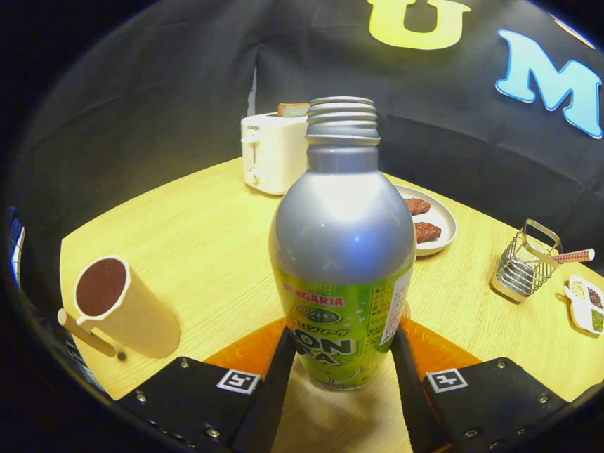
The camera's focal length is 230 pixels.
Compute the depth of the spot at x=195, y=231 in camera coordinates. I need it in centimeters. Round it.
~38 cm

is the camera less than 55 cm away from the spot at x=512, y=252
Yes

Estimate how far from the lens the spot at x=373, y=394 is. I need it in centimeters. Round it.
~14 cm

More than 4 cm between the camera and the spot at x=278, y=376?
Yes

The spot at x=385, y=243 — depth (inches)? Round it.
~3 in

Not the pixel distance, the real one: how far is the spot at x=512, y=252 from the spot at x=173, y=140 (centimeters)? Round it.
~111 cm

